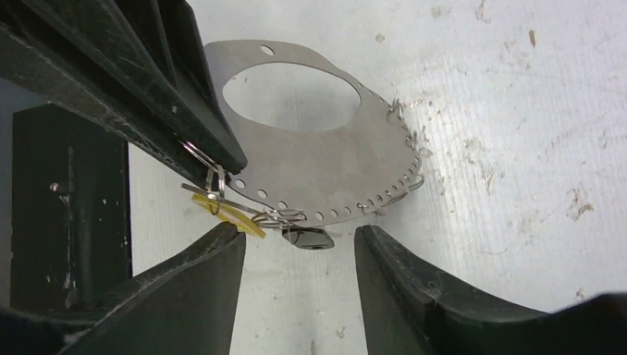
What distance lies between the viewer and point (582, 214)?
267mm

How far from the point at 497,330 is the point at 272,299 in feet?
0.93

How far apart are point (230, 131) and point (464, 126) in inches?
7.84

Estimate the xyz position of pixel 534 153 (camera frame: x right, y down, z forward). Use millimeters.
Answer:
(153, -17, 280)

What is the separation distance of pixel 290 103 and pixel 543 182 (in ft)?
0.64

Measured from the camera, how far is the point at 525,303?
26.7cm

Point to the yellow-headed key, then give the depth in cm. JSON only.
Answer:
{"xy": [226, 212], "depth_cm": 15.6}

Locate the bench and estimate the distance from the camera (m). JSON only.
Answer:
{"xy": [563, 103], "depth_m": 0.281}

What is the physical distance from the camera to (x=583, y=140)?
274 millimetres

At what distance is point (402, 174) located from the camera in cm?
23.5

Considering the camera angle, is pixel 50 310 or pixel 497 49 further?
pixel 50 310

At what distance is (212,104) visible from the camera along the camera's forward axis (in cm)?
15.6

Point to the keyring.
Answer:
[295, 215]

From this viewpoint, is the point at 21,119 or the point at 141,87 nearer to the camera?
the point at 141,87

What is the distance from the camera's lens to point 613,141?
26.9 centimetres

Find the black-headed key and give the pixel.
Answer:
(309, 238)

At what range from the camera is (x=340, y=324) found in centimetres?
29.4

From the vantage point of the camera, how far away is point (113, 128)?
0.13m

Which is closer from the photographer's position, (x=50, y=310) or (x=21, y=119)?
(x=50, y=310)

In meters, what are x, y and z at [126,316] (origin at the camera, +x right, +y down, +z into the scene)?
(-0.030, 0.022, 0.062)

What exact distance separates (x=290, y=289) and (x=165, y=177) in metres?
0.15
